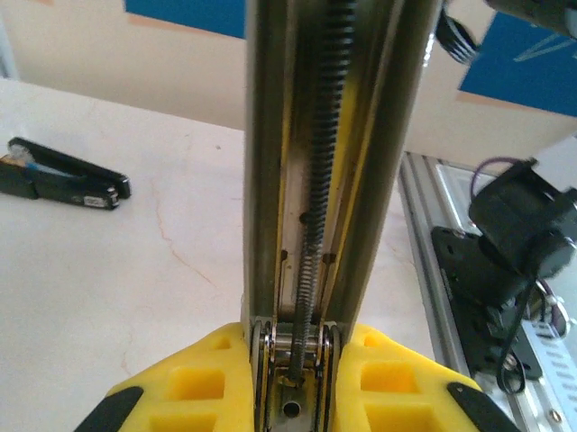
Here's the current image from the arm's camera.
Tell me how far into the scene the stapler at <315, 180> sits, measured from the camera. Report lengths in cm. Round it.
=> 6 cm.
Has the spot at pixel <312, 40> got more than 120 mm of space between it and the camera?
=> Nope.
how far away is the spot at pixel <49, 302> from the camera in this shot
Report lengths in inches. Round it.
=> 12 in.
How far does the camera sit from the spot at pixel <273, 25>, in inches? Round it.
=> 2 in.
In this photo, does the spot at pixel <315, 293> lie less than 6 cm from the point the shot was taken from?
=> Nope.
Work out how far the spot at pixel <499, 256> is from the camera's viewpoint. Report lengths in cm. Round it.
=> 34 cm.
